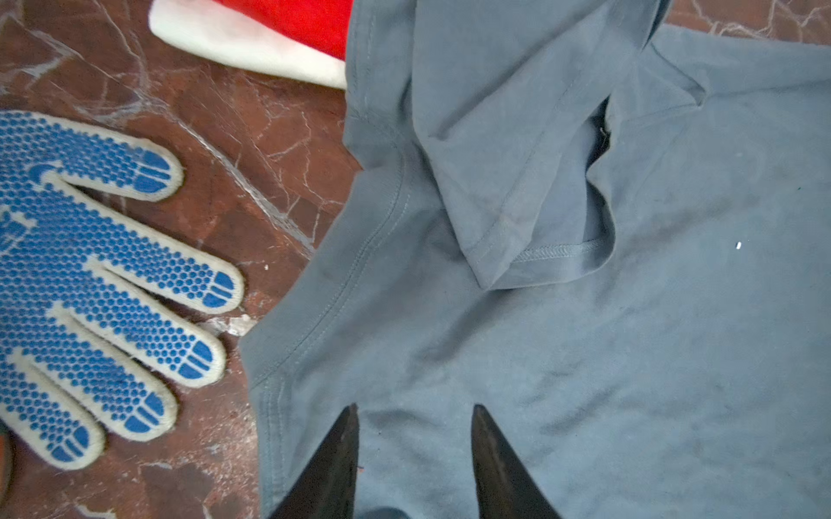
[request] Horizontal alignment with the glove at [90, 288] requires moving which way, left or right? Format: JSON
[reply] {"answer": "left"}
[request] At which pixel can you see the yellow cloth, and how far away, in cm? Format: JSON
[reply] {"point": null, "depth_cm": null}
